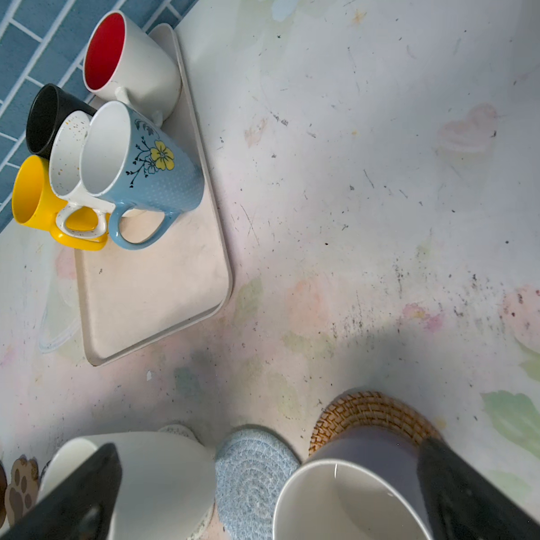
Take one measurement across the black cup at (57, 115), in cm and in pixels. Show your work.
True size ≈ 8.7 cm
Edges: (33, 154), (71, 94)
Apparent size = √((71 − 33)² + (154 − 94)²) = 71 px
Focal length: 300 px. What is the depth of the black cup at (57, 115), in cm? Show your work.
Depth = focal length × true size ÷ apparent size = 300 × 8.7 ÷ 71 = 36.8 cm
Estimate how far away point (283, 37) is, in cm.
31.7
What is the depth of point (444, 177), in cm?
22.7
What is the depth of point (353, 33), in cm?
27.6
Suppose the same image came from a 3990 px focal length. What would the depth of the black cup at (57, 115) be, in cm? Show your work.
Depth = focal length × true size ÷ apparent size = 3990 × 8.7 ÷ 71 = 488.9 cm
